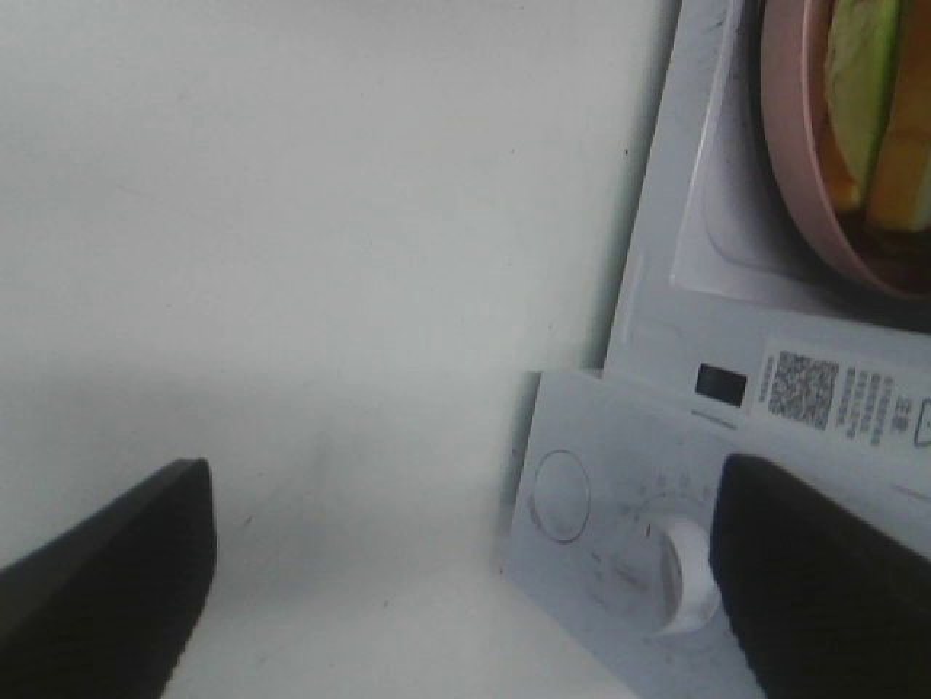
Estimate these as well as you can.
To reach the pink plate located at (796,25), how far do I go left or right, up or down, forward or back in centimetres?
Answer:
Right 12.7 centimetres / up 7.7 centimetres / forward 19.1 centimetres
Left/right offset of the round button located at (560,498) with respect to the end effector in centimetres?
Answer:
Right 4.3 centimetres
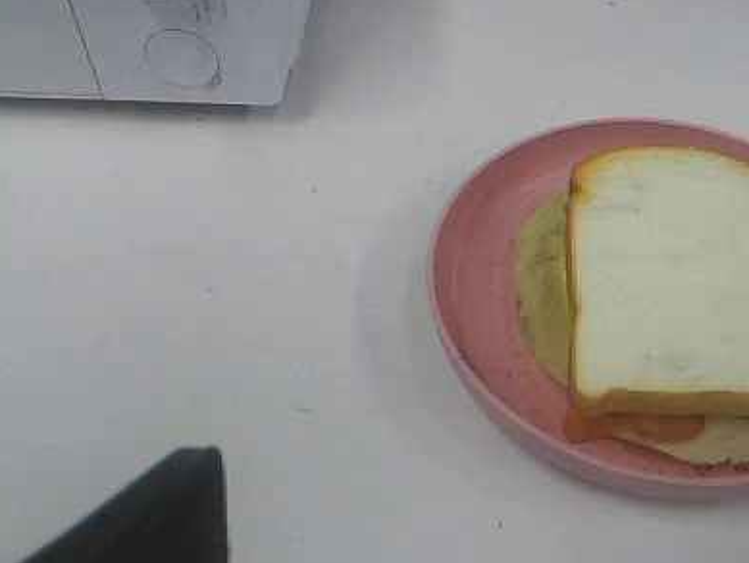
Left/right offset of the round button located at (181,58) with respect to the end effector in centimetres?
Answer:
Left 15.4 centimetres
